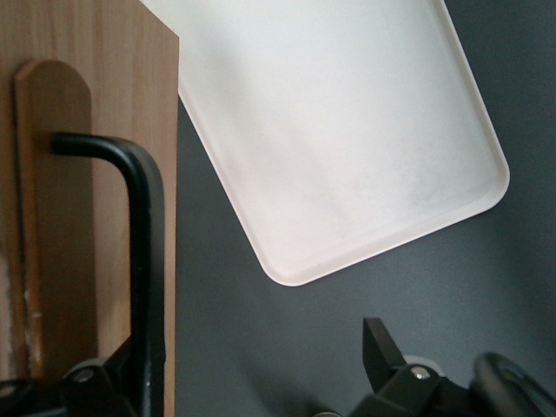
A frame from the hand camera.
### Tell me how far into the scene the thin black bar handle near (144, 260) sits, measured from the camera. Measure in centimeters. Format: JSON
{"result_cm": 10.5}

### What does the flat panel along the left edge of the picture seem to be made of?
It seems to be made of light brown wood or a wood-look material.

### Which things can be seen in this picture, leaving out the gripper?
A white tray, a wooden panel, a black handle, a dark grey surface

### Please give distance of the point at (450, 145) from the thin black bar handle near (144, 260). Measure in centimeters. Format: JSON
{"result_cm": 32.1}

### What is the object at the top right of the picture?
A white tray with rounded corners

